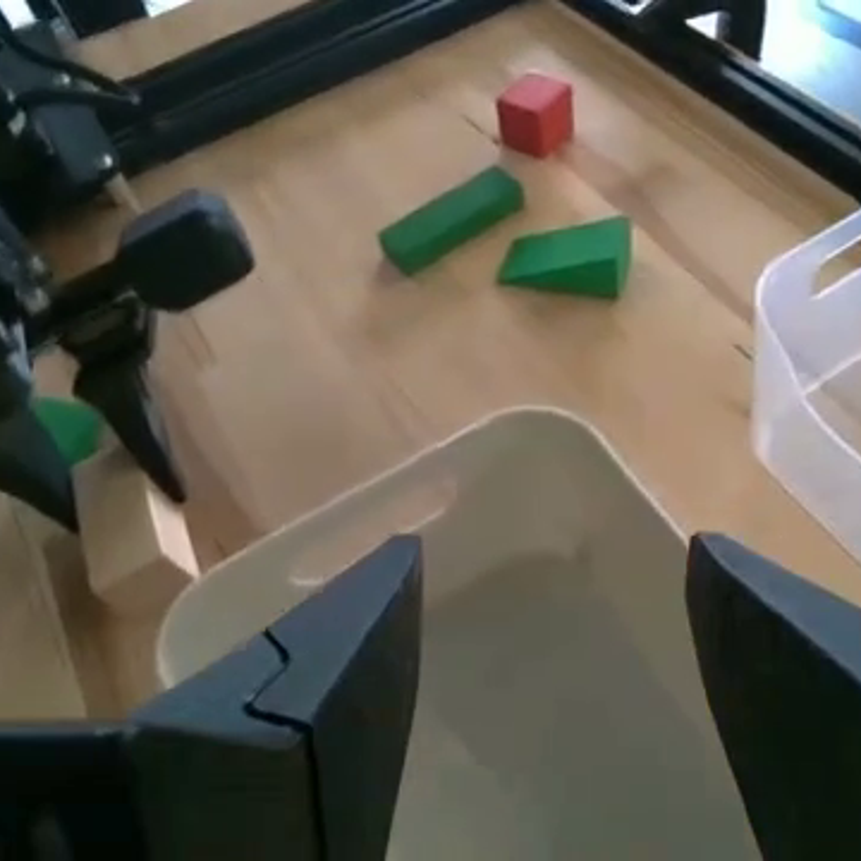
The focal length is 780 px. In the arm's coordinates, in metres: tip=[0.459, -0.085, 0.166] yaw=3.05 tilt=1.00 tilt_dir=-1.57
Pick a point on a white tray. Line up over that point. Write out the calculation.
White tray: pixel (501, 479)
Spot straight below the gripper: (602, 810)
Error right in the picture ~ -0.025 m
Error up in the picture ~ 0.091 m
Picture right, in the arm's axes = (cos(yaw), sin(yaw)) = (cos(3.05), sin(3.05)) = (-0.996, 0.091)
Picture up, in the arm's axes = (-sin(yaw), cos(yaw)) = (-0.091, -0.996)
Move = error right * picture right + error up * picture up = -0.025 * (-0.996, 0.091) + 0.091 * (-0.091, -0.996) = (0.017, -0.093) m
New position = tip + move = (0.459, -0.085) + (0.017, -0.093) = (0.476, -0.178) m
Distance to move = sqrt(0.017**2 + (-0.093)**2) = 0.095 m
Already lined up (within 0.02 m)? 0.095 >= 0.02, so no
